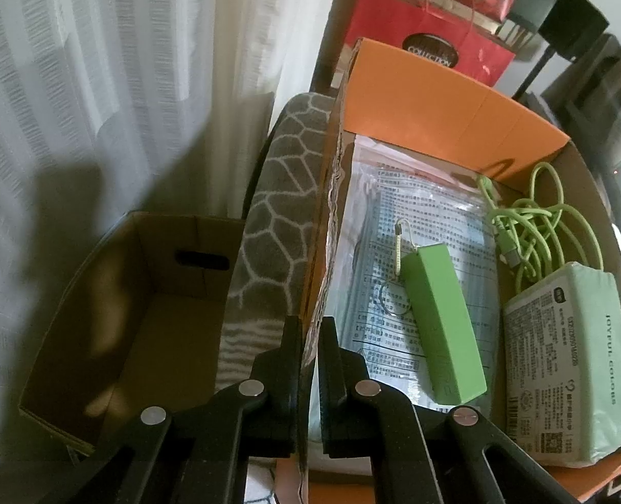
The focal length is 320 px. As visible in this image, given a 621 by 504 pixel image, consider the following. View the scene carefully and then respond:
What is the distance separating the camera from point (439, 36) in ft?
1.420

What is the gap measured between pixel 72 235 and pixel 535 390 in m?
0.424

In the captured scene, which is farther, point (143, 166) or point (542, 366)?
point (143, 166)

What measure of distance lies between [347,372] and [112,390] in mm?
414

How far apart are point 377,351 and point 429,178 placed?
153 millimetres

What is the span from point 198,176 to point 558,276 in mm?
390

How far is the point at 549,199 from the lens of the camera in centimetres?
25.3

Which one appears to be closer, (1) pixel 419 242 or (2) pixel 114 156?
(1) pixel 419 242

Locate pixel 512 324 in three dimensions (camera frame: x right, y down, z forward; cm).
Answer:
(14.8, 5.3, 19.3)

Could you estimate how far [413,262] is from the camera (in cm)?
17.8

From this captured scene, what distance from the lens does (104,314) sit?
0.326 meters

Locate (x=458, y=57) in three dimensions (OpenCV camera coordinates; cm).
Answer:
(28.0, -36.6, 46.6)

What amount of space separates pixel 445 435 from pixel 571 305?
0.469ft

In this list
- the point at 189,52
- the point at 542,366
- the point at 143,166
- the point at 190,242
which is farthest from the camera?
the point at 190,242

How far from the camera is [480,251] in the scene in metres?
0.214

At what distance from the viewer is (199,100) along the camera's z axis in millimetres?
278

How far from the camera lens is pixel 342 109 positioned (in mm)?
146

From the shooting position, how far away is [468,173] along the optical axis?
0.912 ft

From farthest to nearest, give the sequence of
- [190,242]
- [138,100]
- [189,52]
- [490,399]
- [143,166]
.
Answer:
1. [190,242]
2. [143,166]
3. [138,100]
4. [189,52]
5. [490,399]

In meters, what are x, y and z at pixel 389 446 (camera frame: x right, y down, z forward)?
(0.017, 0.042, 0.058)

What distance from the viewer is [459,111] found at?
22.9 centimetres

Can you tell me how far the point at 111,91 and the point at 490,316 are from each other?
37.2 centimetres
